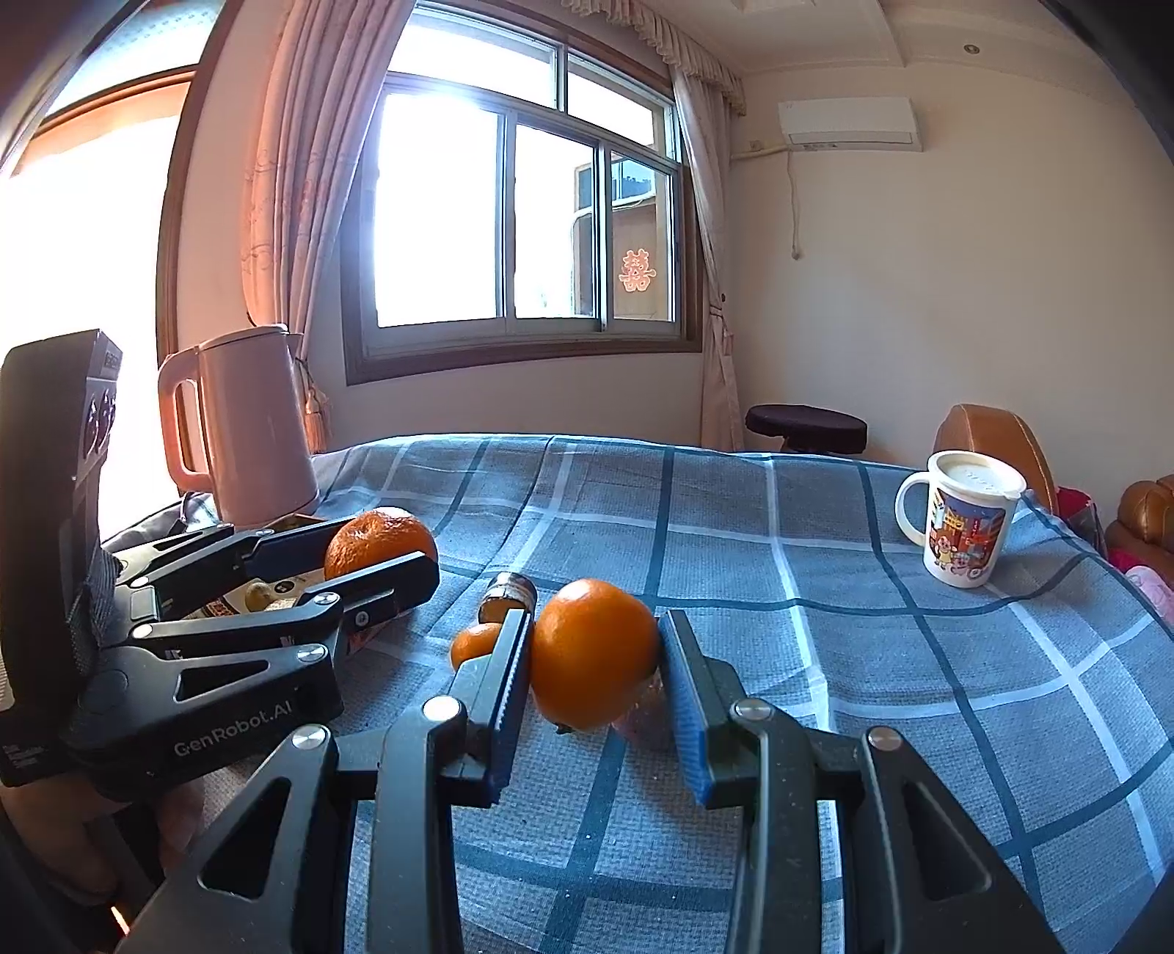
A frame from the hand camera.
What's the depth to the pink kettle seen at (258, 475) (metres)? Relative to the camera, the pink kettle seen at (258, 475) sits at a depth of 0.398 m.
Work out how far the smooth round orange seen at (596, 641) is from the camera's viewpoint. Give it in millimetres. The camera is separated from the smooth round orange seen at (596, 641) by 103 mm.
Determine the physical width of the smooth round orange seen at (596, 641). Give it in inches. Edge to edge, the smooth round orange seen at (596, 641) spans 1.2 in.
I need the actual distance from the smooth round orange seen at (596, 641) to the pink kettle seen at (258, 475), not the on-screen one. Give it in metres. A straight line from the smooth round orange seen at (596, 641) to the pink kettle seen at (258, 475) would be 0.478 m long.
